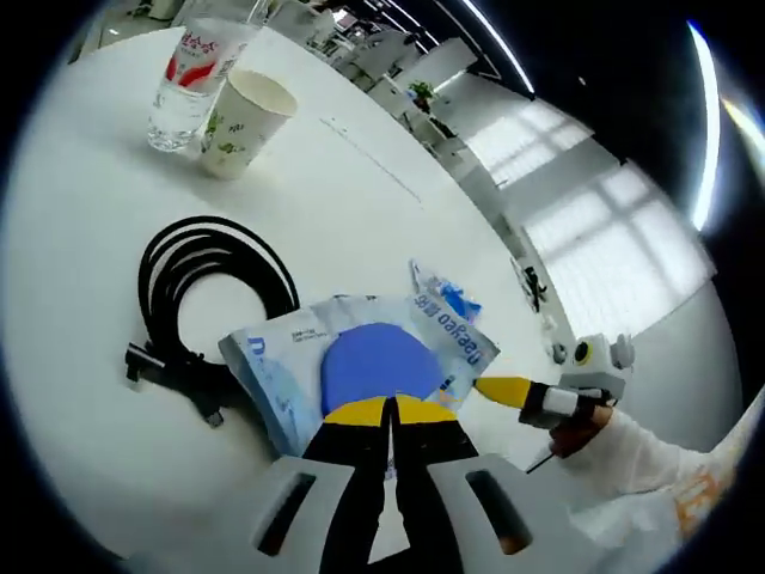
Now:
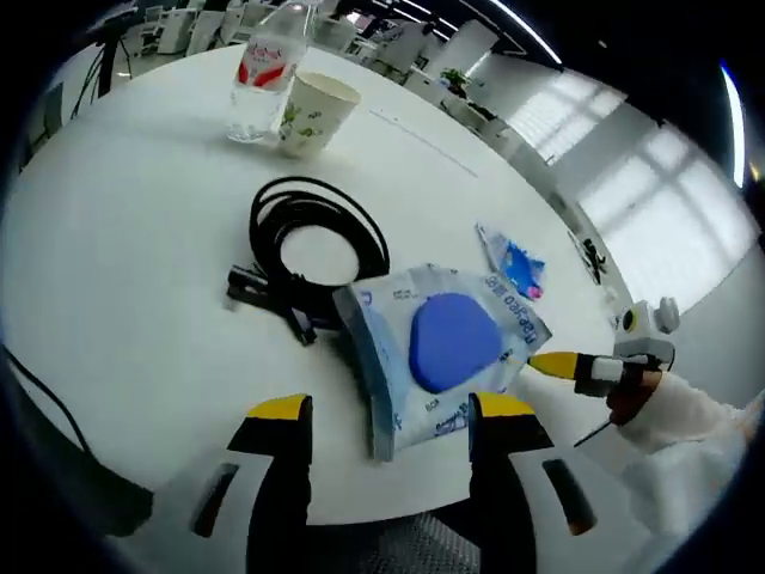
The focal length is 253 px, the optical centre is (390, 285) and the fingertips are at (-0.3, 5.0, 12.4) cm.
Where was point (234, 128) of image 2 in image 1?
[156, 134]
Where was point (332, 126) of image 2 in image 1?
[256, 142]
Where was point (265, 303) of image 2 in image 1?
[167, 382]
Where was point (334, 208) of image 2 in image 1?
[241, 252]
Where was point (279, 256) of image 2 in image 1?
[176, 324]
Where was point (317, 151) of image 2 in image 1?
[239, 169]
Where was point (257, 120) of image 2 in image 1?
[181, 125]
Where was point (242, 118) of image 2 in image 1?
[165, 123]
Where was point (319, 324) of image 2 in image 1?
[224, 404]
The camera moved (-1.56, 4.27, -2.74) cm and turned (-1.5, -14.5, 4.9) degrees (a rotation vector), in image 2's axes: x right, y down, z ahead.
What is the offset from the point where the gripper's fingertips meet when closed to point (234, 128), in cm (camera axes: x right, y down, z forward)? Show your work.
Match in image 1: (156, 134)
Lens distortion: too large to triangulate
Estimated depth ≈ 17.7 cm
Right of the camera ≈ -15.3 cm
Down from the camera ≈ -15.4 cm
From the fingertips = (right, down, depth) − fingertips = (-15.3, -15.4, 17.7) − (-0.3, 5.0, 12.4) = (-15.0, -20.4, 5.3) cm
Between the fingers? no
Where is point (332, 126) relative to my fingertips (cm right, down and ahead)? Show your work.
Match in image 1: (256, 142)
Lens distortion: too large to triangulate
Estimated depth ≈ 19.9 cm
Right of the camera ≈ -5.4 cm
Down from the camera ≈ -14.9 cm
From the fingertips = (right, down, depth) − fingertips = (-5.4, -14.9, 19.9) − (-0.3, 5.0, 12.4) = (-5.1, -19.9, 7.5) cm
Between the fingers? no
